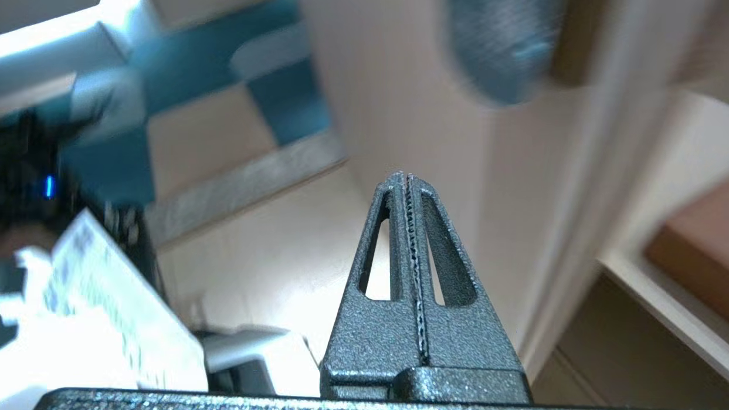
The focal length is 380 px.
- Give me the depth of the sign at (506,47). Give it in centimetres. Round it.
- 21 cm
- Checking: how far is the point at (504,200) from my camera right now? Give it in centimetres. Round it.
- 41 cm
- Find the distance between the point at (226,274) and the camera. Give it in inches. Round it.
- 50 in
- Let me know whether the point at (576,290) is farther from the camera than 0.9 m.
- no
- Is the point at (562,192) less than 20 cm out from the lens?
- no
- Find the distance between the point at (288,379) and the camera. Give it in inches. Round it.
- 29 in
